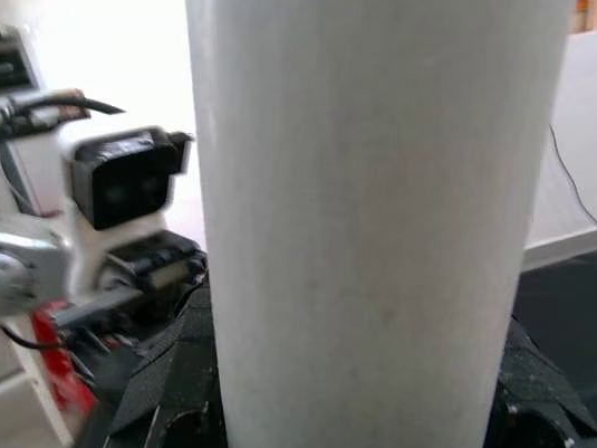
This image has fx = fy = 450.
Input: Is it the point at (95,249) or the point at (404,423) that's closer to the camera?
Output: the point at (404,423)
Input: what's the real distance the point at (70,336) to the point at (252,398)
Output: 163 mm
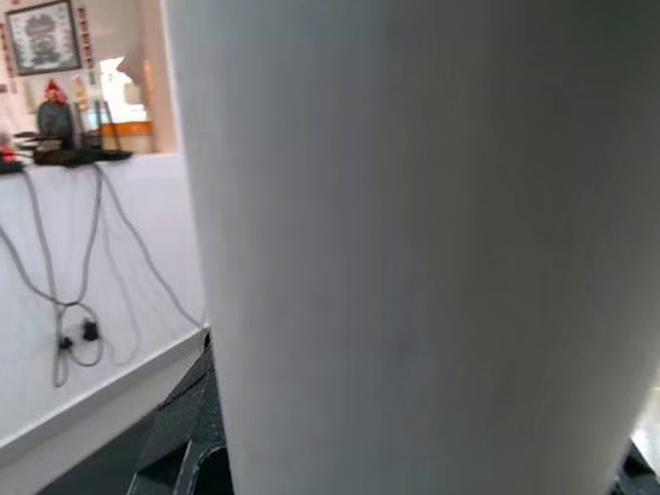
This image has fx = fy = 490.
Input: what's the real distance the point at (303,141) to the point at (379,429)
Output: 32 mm
